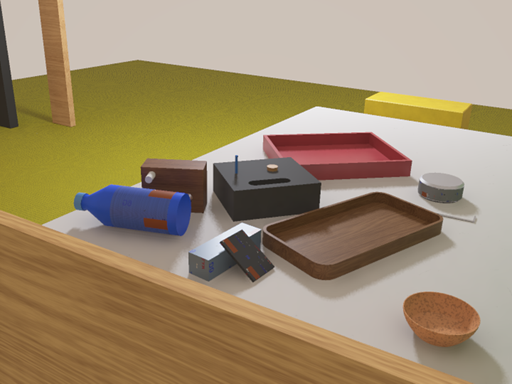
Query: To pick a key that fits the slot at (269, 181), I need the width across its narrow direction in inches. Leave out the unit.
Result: 0.9
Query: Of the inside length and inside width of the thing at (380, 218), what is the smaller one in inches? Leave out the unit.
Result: 5.7
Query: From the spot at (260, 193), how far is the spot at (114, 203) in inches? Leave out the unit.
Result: 9.6
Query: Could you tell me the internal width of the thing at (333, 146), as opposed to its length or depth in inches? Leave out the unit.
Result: 8.4
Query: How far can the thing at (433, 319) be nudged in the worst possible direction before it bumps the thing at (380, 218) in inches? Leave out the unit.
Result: 4.6
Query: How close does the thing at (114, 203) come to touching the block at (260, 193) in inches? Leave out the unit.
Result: 2.9
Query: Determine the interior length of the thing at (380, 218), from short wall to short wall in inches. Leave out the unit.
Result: 11.1
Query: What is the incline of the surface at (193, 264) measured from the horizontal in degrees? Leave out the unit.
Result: 90
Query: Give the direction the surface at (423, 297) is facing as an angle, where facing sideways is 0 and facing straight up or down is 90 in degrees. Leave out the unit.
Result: 19
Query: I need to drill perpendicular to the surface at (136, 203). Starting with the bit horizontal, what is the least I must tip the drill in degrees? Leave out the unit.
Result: 41
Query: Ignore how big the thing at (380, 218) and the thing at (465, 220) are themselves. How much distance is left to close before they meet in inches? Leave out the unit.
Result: 1.6
